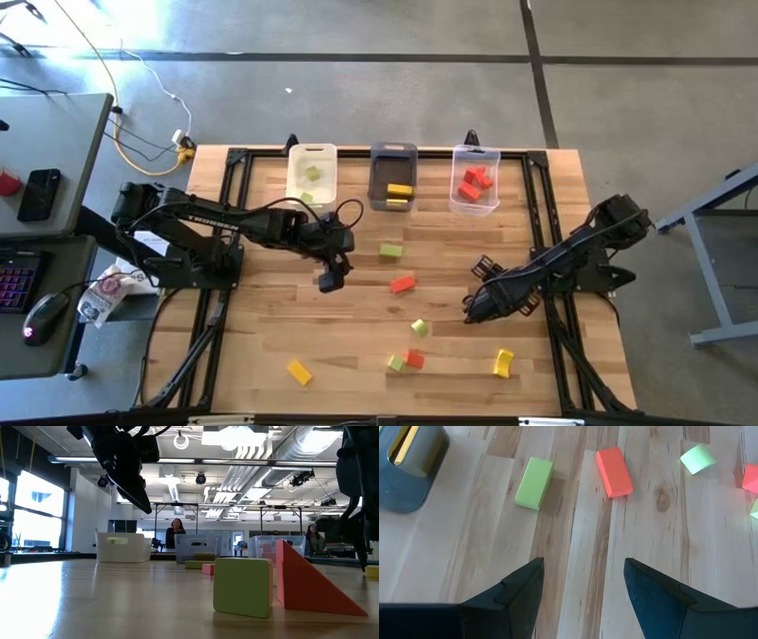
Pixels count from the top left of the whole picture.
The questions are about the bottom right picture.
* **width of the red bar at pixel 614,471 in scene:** 0.032 m.
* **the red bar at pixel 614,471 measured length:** 0.064 m.
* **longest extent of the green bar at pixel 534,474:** 0.063 m.
